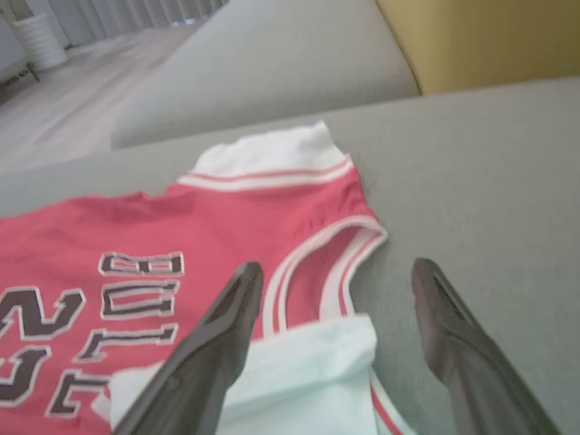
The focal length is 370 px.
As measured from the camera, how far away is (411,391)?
0.558 feet

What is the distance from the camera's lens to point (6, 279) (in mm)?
306

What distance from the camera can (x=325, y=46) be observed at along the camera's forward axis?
2.343 feet

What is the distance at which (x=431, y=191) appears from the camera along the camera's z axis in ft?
0.887

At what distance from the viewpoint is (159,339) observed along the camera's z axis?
0.229 metres

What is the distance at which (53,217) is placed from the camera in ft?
1.129

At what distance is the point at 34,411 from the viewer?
218 mm

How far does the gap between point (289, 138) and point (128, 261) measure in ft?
0.530

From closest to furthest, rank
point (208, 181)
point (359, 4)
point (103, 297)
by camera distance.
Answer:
point (103, 297)
point (208, 181)
point (359, 4)

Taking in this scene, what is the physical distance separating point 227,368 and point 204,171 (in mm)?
280

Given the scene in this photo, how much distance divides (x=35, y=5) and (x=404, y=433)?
437.3 centimetres

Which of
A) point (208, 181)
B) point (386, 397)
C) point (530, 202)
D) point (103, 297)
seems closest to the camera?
point (386, 397)

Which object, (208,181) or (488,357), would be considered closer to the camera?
(488,357)

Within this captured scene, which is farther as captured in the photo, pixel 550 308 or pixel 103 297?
pixel 103 297

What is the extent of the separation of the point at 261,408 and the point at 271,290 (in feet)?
0.224

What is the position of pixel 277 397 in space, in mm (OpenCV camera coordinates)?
(-6, 85, 171)

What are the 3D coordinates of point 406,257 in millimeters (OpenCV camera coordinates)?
(74, 25, 228)

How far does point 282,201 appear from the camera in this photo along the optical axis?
0.291m

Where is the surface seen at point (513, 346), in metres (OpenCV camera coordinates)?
(0.112, 0.065, 0.172)

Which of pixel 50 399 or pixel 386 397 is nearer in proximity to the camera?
pixel 386 397

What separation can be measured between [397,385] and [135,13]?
421.9 centimetres

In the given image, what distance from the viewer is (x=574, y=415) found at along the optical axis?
14.4cm

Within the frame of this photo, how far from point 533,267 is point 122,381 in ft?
0.766
